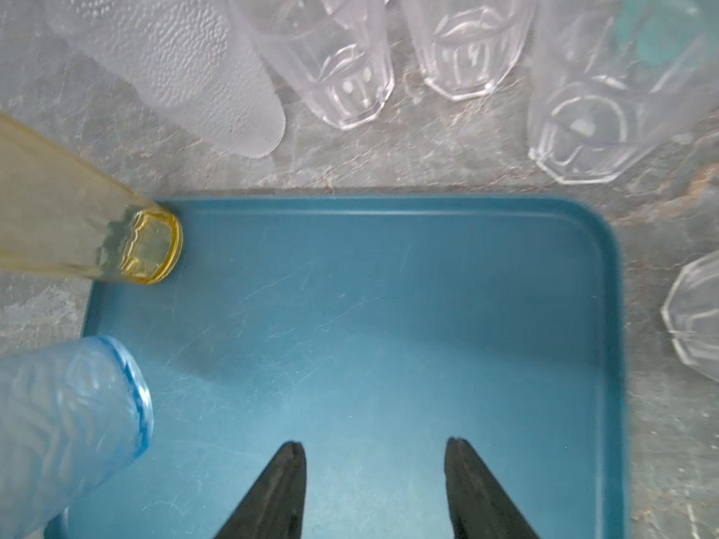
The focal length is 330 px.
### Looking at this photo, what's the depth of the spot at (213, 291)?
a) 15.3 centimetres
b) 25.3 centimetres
b

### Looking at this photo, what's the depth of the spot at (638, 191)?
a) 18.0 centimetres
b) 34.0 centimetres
a

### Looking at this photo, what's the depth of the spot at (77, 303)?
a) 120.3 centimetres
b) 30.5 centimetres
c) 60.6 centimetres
b

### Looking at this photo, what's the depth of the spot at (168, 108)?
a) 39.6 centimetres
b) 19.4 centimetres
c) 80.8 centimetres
b

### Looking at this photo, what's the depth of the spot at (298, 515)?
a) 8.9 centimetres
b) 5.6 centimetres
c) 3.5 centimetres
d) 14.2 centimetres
a

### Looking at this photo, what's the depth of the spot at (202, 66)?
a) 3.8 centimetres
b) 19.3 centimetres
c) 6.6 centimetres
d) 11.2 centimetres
b

